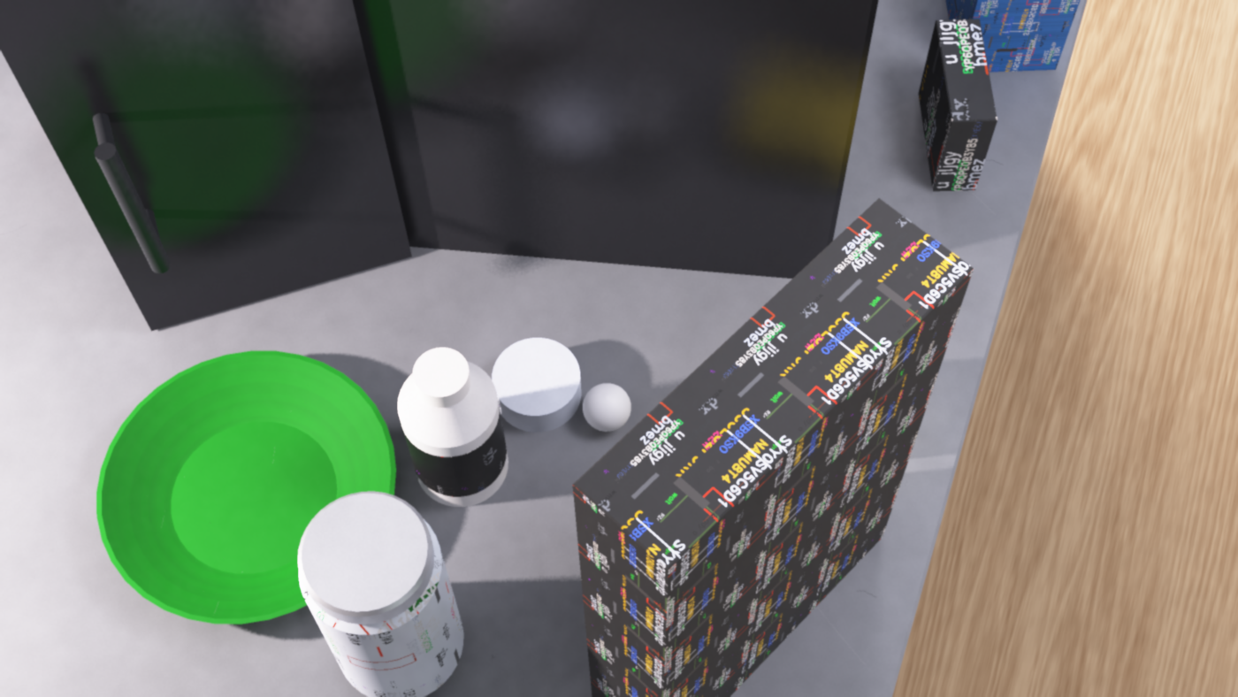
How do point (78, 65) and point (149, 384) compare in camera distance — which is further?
point (149, 384)

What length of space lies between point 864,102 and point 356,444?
416 mm

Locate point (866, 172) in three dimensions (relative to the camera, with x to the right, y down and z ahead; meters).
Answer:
(0.164, -0.117, 1.077)

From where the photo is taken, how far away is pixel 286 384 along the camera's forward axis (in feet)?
3.24

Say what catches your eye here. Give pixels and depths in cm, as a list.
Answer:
- plate [235, 481]: 97.0 cm
- box [765, 467]: 64.4 cm

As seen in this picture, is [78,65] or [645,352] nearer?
[78,65]

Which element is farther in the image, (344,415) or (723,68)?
(344,415)

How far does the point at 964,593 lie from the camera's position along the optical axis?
68.36 inches

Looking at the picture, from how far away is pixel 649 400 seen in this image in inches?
39.26

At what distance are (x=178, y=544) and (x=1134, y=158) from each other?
1.43 metres

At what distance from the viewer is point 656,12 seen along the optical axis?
0.83 m

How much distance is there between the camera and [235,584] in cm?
93.5

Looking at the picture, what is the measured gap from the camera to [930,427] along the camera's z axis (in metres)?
0.99

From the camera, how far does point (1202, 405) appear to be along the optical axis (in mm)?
1841

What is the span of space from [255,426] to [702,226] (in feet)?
0.98

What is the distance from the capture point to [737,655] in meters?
0.85

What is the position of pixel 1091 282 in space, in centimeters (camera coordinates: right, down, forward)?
(55.9, -7.8, 192.1)

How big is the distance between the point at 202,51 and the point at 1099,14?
1.56 metres
